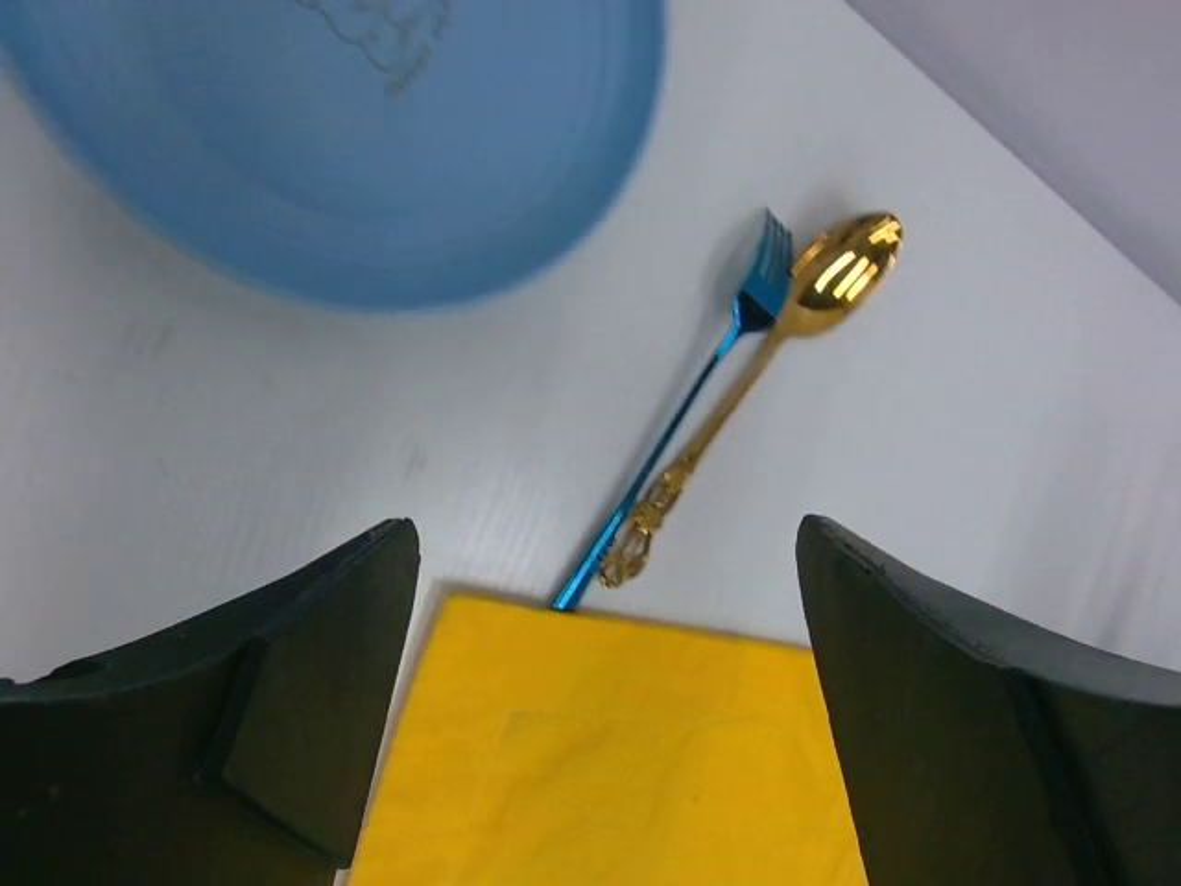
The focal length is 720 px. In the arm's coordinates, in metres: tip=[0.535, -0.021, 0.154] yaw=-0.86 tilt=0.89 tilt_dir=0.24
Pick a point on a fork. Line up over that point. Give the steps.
Fork: at (759, 292)
Spot straight below the gripper: (433, 465)
Gap right in the picture ≈ 0.133 m
Gap up in the picture ≈ 0.066 m
Picture right, in the arm's axes = (cos(yaw), sin(yaw)) = (cos(-0.86), sin(-0.86)) = (0.652, -0.758)
Picture up, in the arm's axes = (-sin(yaw), cos(yaw)) = (0.758, 0.652)
Move = gap right · picture right + gap up · picture up = 0.133 · (0.652, -0.758) + 0.066 · (0.758, 0.652) = (0.137, -0.058) m
Goal = tip + move = (0.535, -0.021) + (0.137, -0.058) = (0.672, -0.079) m
Distance to move = √(0.137² + (-0.058)²) = 0.149 m
Lined up before the move (within 0.02 m)? 0.149 ≥ 0.02, so no
